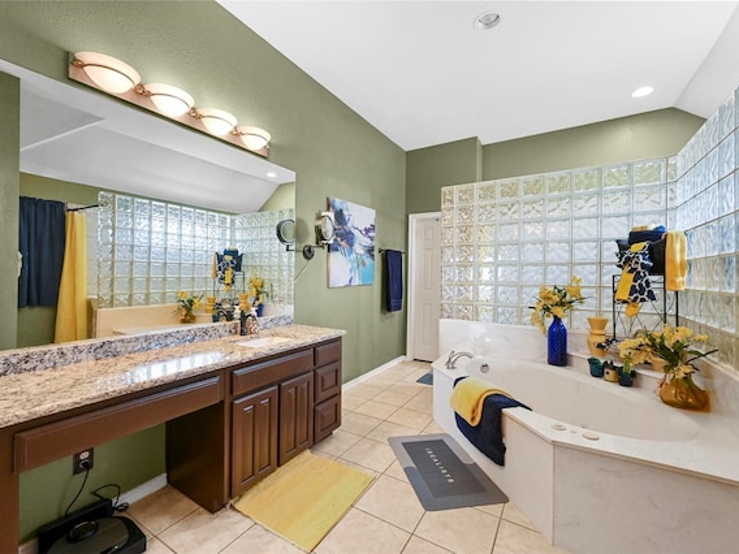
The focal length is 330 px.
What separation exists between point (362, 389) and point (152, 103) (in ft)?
9.44

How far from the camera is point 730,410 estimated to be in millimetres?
1667

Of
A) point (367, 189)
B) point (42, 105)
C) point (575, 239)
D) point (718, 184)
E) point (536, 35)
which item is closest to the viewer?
point (42, 105)

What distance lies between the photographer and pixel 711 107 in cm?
309

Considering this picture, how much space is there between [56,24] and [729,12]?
3704 millimetres

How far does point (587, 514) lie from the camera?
4.85 feet

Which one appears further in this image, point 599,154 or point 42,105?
point 599,154

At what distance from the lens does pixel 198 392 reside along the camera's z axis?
144 centimetres

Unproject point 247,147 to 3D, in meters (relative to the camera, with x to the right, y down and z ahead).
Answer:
(-0.83, -0.88, 2.19)

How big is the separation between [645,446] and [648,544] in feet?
1.19

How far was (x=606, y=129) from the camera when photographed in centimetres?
368

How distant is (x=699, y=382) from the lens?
197 cm

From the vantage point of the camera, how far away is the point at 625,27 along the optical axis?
232 cm

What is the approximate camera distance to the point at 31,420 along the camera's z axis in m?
0.98

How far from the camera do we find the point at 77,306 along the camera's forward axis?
4.67 ft

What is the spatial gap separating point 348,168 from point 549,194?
1.85 m

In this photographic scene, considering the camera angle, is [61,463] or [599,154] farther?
[599,154]

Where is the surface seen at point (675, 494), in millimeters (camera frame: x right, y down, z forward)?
(1185, 847, 1356)

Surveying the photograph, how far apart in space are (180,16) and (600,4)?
2.51 meters

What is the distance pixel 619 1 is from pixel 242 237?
2771 mm

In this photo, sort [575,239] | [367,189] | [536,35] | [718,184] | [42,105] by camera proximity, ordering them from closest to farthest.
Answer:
[42,105]
[718,184]
[536,35]
[575,239]
[367,189]

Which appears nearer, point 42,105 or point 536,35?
point 42,105

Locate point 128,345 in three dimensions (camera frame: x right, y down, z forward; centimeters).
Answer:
(-123, 34, 160)
